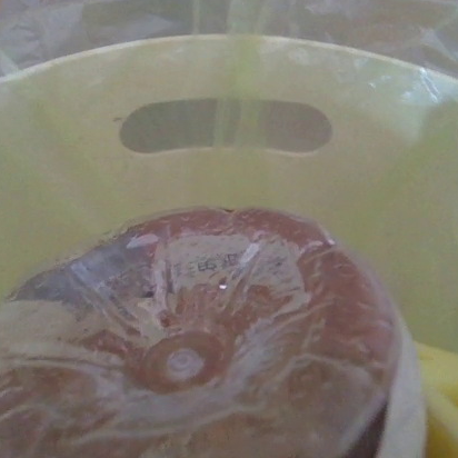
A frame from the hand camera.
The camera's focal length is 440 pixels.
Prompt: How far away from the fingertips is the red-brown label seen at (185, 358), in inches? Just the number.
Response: 1.2

